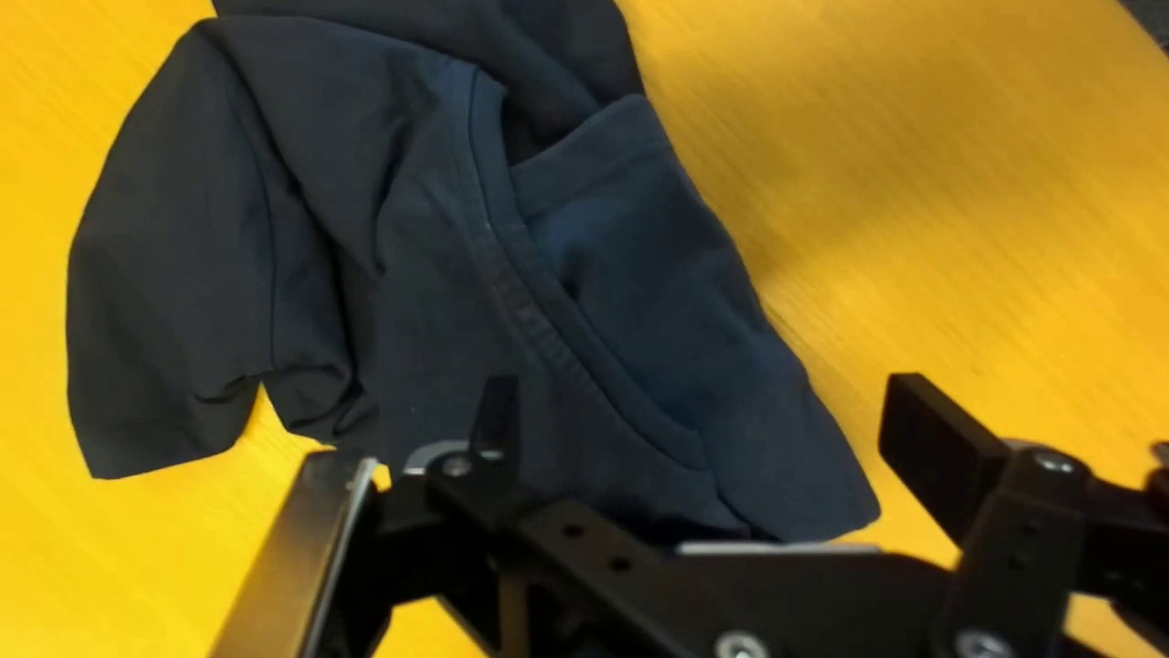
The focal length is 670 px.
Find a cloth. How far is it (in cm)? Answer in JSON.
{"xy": [411, 238], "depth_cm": 23.4}
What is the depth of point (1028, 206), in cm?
25.7
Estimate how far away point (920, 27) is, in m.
0.250
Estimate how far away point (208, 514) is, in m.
0.330
